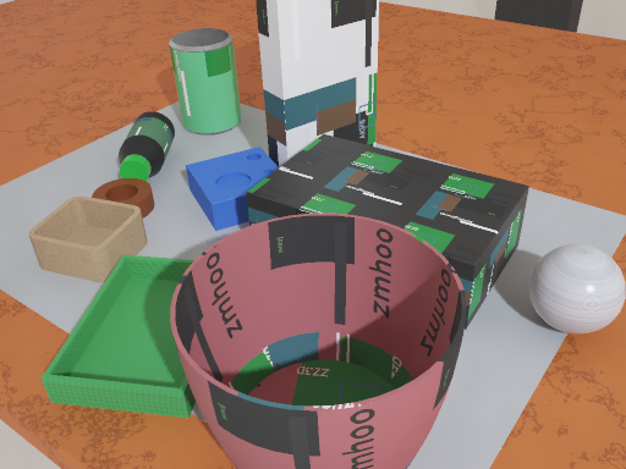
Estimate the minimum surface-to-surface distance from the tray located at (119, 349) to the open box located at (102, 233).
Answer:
around 0.01 m
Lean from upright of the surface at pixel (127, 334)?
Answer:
around 90 deg
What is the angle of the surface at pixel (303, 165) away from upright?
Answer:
around 90 deg
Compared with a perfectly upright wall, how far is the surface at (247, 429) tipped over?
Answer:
around 5 deg
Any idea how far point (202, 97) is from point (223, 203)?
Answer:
around 0.20 m
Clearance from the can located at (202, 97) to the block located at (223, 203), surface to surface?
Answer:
around 0.11 m
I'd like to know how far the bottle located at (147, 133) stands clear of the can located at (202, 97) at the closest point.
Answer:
around 0.04 m
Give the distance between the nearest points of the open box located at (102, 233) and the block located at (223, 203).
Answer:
around 0.06 m
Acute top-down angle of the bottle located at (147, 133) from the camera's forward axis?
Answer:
around 2 deg
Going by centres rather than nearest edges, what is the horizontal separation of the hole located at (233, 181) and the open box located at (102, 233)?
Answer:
around 0.14 m
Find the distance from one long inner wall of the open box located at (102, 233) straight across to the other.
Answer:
around 0.06 m
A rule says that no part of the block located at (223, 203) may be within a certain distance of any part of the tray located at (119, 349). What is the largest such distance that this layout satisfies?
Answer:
around 0.08 m
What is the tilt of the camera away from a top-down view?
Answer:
around 55 deg
